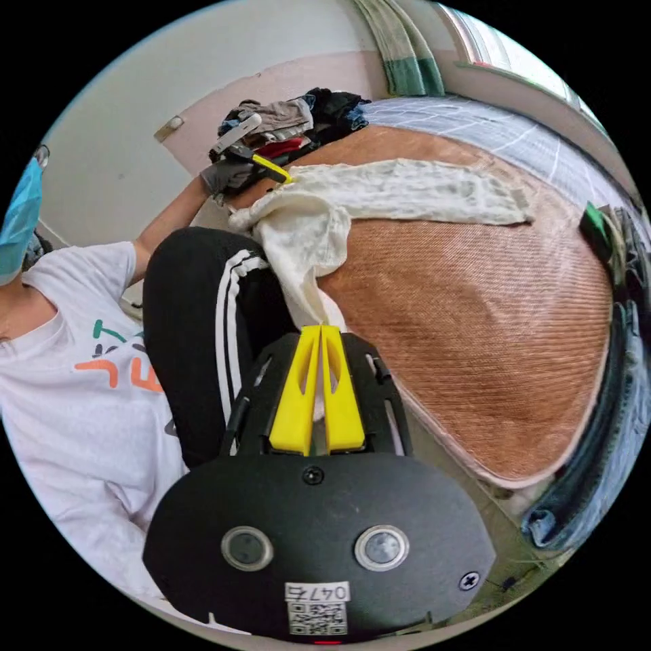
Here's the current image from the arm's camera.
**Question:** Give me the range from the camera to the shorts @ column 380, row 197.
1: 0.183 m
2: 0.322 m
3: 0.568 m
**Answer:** 2

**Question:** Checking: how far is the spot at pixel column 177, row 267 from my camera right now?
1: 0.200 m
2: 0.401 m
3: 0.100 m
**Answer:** 1

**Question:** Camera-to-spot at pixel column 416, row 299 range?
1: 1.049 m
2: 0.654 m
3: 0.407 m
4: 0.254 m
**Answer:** 4

